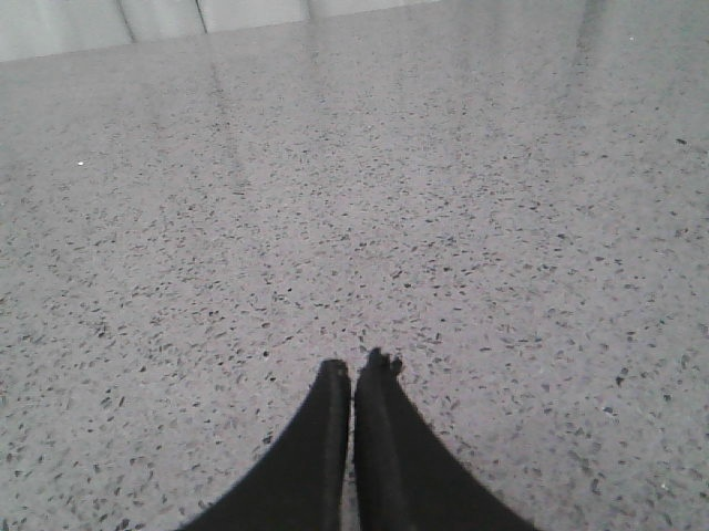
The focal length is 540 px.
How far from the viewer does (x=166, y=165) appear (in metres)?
0.317

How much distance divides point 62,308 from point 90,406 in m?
0.059

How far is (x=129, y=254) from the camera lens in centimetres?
24.5

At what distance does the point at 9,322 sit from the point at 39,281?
0.082 feet

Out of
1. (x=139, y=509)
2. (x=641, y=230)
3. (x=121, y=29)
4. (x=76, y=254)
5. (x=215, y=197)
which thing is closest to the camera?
(x=139, y=509)

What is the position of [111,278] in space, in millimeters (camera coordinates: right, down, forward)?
(-103, 15, 232)

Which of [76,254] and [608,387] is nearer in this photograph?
[608,387]

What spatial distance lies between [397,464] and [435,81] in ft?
1.116

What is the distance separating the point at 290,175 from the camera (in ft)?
0.950

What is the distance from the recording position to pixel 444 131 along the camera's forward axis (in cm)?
31.3

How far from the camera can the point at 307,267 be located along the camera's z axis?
0.734ft

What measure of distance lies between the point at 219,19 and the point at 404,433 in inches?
21.29

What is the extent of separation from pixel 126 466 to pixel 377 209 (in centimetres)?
14.6

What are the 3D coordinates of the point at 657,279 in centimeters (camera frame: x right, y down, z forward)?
(10.7, 1.3, 19.6)

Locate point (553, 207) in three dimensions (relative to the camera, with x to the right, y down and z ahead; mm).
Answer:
(86, -16, 239)

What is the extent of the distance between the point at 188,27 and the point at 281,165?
32.2cm

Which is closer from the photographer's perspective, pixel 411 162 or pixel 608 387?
pixel 608 387

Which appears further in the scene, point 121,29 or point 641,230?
point 121,29

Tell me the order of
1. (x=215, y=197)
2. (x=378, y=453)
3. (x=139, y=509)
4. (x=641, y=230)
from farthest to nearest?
(x=215, y=197) → (x=641, y=230) → (x=139, y=509) → (x=378, y=453)

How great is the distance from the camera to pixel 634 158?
26.5cm

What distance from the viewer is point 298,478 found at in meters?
0.071

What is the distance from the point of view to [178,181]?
298 millimetres

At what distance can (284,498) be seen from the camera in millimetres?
66
